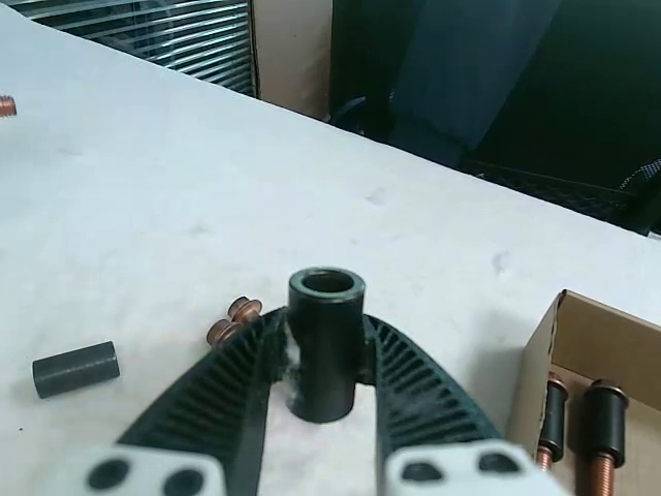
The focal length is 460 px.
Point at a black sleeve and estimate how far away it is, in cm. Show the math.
Location: (326, 310)
Edges: (319, 423), (329, 266)
Apparent span = √((329 − 319)² + (423 − 266)²) = 157 px
Physical span ≈ 4.5 cm
Depth = focal length × physical span ÷ apparent span = 460 × 4.5 ÷ 157 = 13.2 cm
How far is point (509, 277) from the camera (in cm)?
34.1
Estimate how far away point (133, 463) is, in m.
0.074
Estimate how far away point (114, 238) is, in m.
0.305
